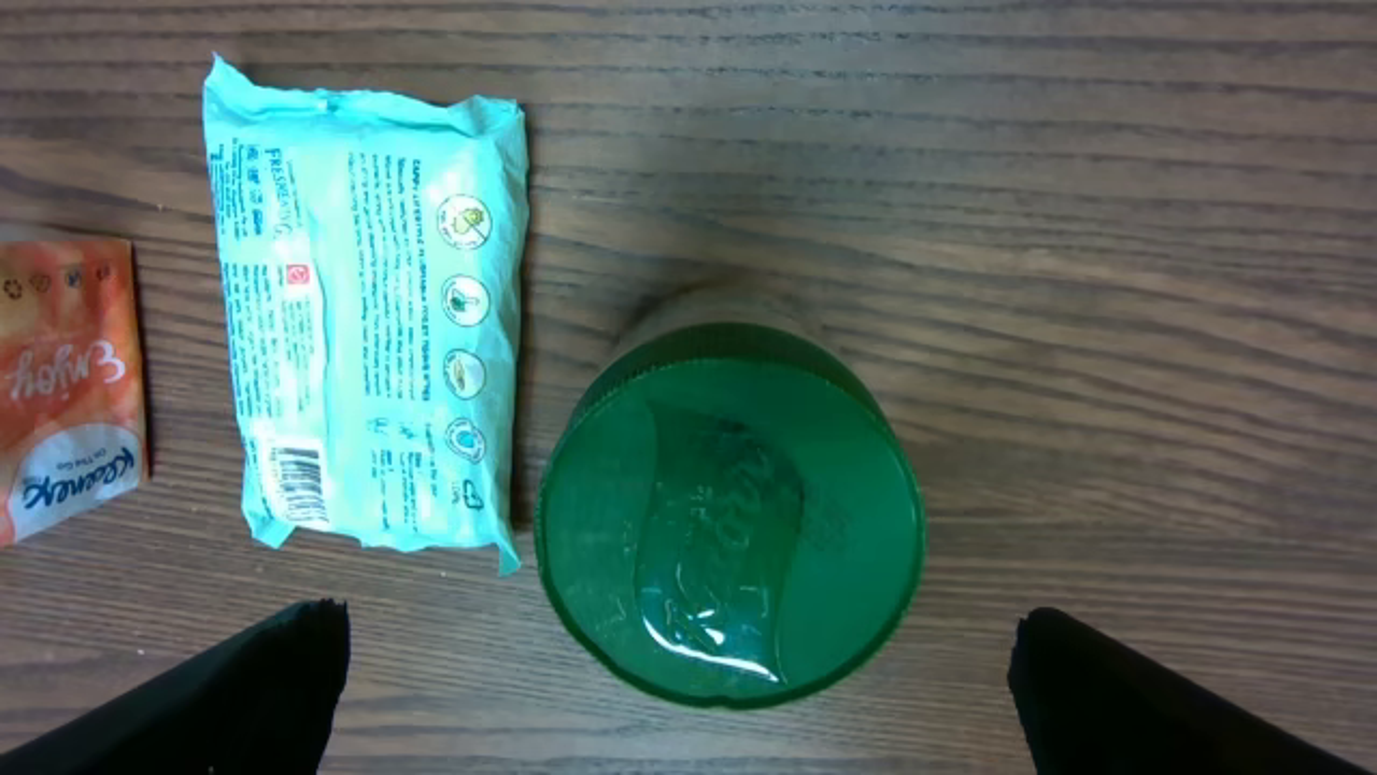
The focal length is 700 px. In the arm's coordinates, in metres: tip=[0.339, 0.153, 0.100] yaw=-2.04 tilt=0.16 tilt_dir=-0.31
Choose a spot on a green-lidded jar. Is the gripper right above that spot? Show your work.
Green-lidded jar: at (728, 509)
Going straight down, the gripper lands at: (683, 584)
Offset right in the image: about 0.007 m
Offset up in the image: about 0.013 m
Image right, in the arm's axes = (cos(yaw), sin(yaw)) = (cos(-2.04), sin(-2.04)) = (-0.452, -0.892)
Image up, in the arm's axes = (-sin(yaw), cos(yaw)) = (0.892, -0.452)
Move = offset right * image right + offset up * image up = 0.007 * (-0.452, -0.892) + 0.013 * (0.892, -0.452) = (0.008, -0.012) m
New position = tip + move = (0.339, 0.153) + (0.008, -0.012) = (0.347, 0.141) m
Distance to move = sqrt(0.008^2 + (-0.012)^2) = 0.014 m
Lined up (within 0.02 m)? 0.014 < 0.02, so yes
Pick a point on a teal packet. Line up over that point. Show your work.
Teal packet: at (366, 179)
Going straight down, the gripper lands at: (683, 584)
Offset right in the image: about -0.076 m
Offset up in the image: about 0.061 m
Image right, in the arm's axes = (cos(yaw), sin(yaw)) = (cos(-2.04), sin(-2.04)) = (-0.452, -0.892)
Image up, in the arm's axes = (-sin(yaw), cos(yaw)) = (0.892, -0.452)
Move = offset right * image right + offset up * image up = -0.076 * (-0.452, -0.892) + 0.061 * (0.892, -0.452) = (0.089, 0.040) m
New position = tip + move = (0.339, 0.153) + (0.089, 0.040) = (0.428, 0.193) m
Distance to move = sqrt(0.089^2 + 0.040^2) = 0.098 m
Lined up before the move (within 0.02 m)? 0.098 >= 0.02, so no
